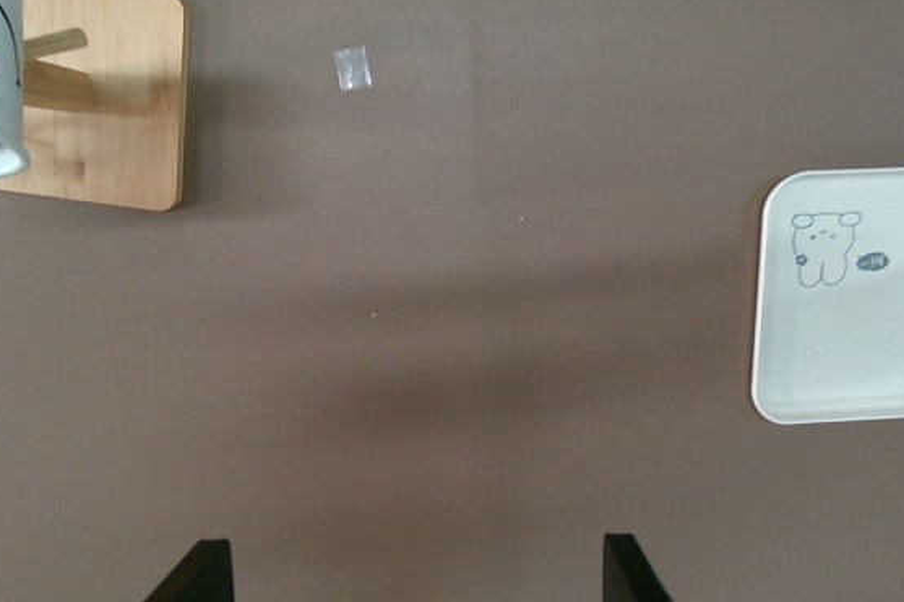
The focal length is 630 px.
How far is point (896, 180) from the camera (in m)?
0.515
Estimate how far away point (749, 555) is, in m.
0.591
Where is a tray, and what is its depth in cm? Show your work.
Location: (865, 312)
Opposite edges: (863, 171), (863, 419)
Span in pixels = 419 - 171 = 248 px
Physical span ≈ 21.9 cm
Depth = focal length · physical span / span in pixels = 630 · 21.9 / 248 = 55.6 cm
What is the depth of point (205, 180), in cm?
49.7
